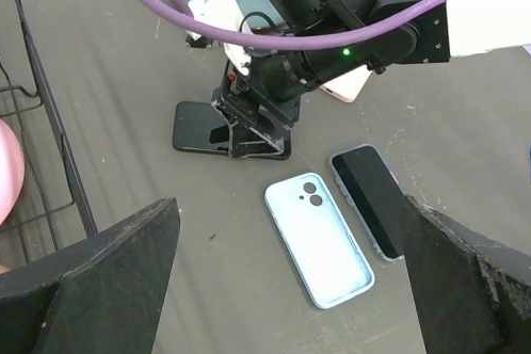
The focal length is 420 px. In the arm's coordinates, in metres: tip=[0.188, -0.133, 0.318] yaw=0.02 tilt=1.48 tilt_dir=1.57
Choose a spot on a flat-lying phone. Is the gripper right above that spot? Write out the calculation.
Flat-lying phone: at (370, 188)
Going straight down, the gripper lands at: (219, 352)
Error right in the picture ≈ 0.169 m
Error up in the picture ≈ 0.195 m
Picture right, in the arm's axes = (cos(yaw), sin(yaw)) = (cos(0.02), sin(0.02)) = (1.000, 0.020)
Picture up, in the arm's axes = (-sin(yaw), cos(yaw)) = (-0.020, 1.000)
Move = error right × picture right + error up × picture up = 0.169 × (1.000, 0.020) + 0.195 × (-0.020, 1.000) = (0.165, 0.198) m
Target = tip + move = (0.188, -0.133) + (0.165, 0.198) = (0.353, 0.065) m
Distance to move = √(0.165² + 0.198²) = 0.258 m
Lined up (within 0.02 m)? 0.258 ≥ 0.02, so no
